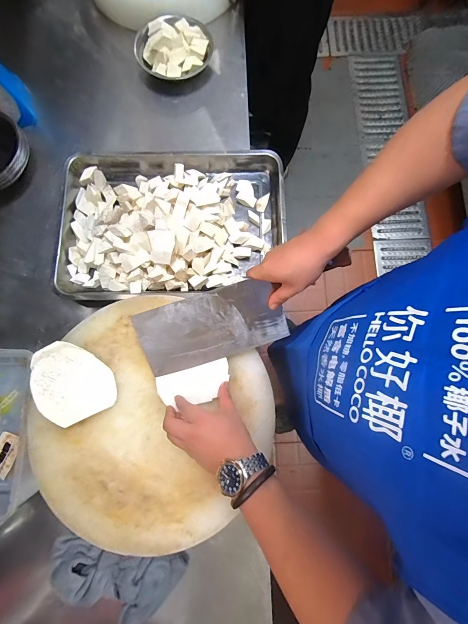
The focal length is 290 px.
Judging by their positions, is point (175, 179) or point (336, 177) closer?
point (175, 179)

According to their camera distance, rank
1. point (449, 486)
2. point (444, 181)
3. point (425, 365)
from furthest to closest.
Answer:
point (444, 181)
point (425, 365)
point (449, 486)

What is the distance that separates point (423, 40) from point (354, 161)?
786 millimetres

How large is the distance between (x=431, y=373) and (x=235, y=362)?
32.0 cm

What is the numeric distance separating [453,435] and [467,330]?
73mm

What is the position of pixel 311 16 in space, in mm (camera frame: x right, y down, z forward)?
(215, -820, 792)

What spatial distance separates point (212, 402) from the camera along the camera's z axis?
18.51 inches

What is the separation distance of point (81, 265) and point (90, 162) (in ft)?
0.771

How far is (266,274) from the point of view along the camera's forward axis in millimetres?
420

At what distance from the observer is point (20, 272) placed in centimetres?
60.4

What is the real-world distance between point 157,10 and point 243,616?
1295 mm

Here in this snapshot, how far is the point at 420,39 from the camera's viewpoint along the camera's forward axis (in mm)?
1524

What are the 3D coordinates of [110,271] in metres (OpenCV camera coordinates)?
(-0.254, -0.083, 0.587)

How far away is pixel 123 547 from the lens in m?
0.429

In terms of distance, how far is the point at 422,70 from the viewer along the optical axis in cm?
153.0

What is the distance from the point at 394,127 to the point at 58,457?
1946mm

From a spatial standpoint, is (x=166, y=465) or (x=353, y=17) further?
(x=353, y=17)

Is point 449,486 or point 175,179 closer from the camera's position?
point 449,486

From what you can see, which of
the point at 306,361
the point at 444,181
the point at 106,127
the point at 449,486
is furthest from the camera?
the point at 106,127

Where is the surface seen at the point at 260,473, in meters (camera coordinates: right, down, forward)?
(0.034, 0.204, 0.363)

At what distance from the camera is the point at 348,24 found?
1541mm

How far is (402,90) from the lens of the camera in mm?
1520

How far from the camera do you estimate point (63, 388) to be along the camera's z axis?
44.3 centimetres
